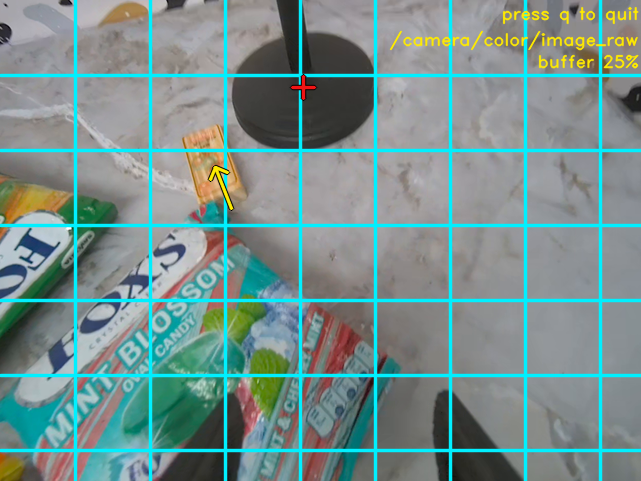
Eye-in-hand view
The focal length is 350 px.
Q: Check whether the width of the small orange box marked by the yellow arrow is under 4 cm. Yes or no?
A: yes
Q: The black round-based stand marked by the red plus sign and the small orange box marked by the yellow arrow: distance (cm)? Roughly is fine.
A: 8 cm
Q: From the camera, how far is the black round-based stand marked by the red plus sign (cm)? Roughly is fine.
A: 25 cm
